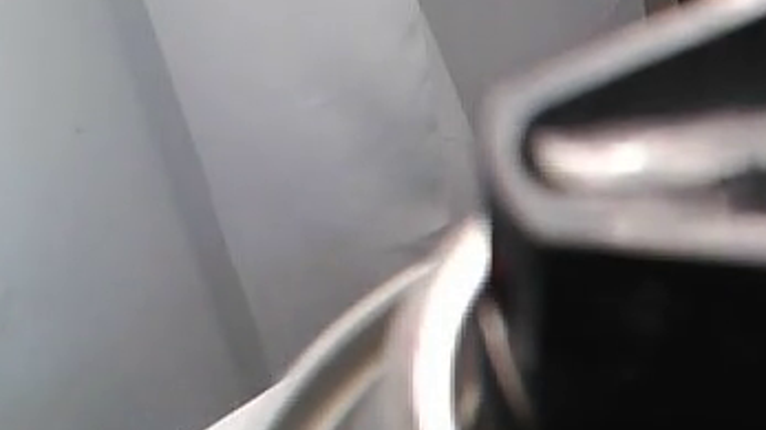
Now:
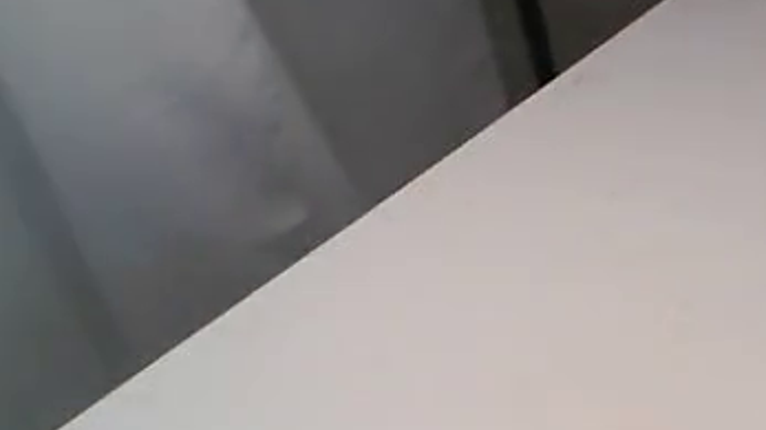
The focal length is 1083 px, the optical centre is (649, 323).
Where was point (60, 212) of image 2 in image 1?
[210, 198]
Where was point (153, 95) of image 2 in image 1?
[312, 87]
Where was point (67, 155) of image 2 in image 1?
[222, 142]
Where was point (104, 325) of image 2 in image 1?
[242, 314]
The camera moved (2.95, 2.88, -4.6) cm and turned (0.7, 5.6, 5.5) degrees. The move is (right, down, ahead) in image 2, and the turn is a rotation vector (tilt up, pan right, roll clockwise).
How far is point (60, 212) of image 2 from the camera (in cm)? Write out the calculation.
Match in image 1: (210, 198)
Lens distortion: too large to triangulate
Depth: about 65.1 cm
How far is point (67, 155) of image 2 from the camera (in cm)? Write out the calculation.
Match in image 1: (222, 142)
Lens distortion: small
With the camera's turn undone = (222, 142) rotated by (-0.7, -5.6, -5.5) degrees = (80, 196)
Disparity in y = 196 - 155 = 41 px
Pixels from centre = 196 - 323 = -127 px
Depth = (focal length * move down - pixels from centre * move ahead) / disparity = (1083 * 2.88 - (-127) * (-4.6)) / 41 = (3119.04 - 584.2) / 41 = 2534.84 / 41 = 61.8 cm
